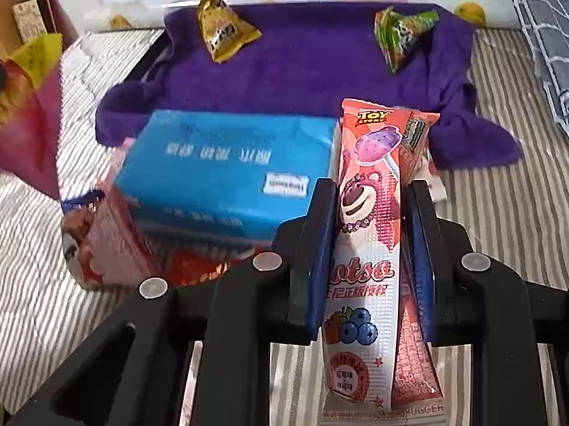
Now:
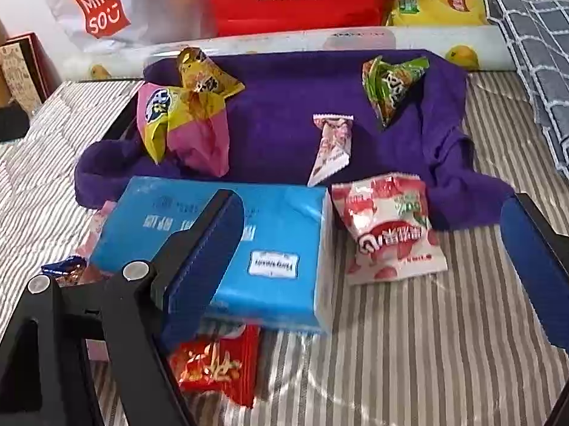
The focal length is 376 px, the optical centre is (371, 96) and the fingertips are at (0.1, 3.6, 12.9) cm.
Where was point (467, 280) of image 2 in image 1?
[464, 211]
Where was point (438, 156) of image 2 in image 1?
[443, 98]
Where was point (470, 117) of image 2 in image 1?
[475, 68]
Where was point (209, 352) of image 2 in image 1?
[220, 270]
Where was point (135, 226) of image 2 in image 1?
[157, 154]
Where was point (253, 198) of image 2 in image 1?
[269, 127]
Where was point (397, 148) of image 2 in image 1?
[404, 90]
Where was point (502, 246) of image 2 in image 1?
[498, 186]
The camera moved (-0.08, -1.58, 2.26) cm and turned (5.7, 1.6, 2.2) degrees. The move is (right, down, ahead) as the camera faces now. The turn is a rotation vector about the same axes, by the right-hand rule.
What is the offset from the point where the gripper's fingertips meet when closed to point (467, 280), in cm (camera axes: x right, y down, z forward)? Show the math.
Same point in image 1: (464, 211)
Lens distortion: too large to triangulate
Depth by eye ~ 22.5 cm
Right of the camera ~ 6.5 cm
Down from the camera ~ 12.5 cm
Offset = (right, down, depth) - fingertips = (6.5, 12.5, 22.5) - (0.1, 3.6, 12.9) = (6.4, 8.9, 9.6) cm
Between the fingers? no
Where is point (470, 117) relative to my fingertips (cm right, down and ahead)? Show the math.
Same point in image 1: (475, 68)
Lens distortion: too large to triangulate
Depth by eye ~ 37.1 cm
Right of the camera ~ 10.0 cm
Down from the camera ~ 2.1 cm
Offset = (right, down, depth) - fingertips = (10.0, 2.1, 37.1) - (0.1, 3.6, 12.9) = (9.9, -1.5, 24.2) cm
Between the fingers? no
